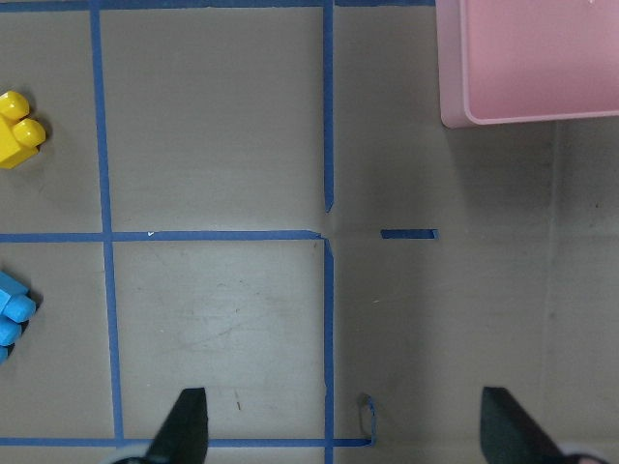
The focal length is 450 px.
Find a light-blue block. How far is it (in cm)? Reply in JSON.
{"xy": [17, 306], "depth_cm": 47.1}
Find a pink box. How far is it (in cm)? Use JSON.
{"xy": [520, 60], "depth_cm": 45.9}
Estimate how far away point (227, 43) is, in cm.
46.4
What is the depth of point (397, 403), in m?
0.51
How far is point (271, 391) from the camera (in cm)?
50.6
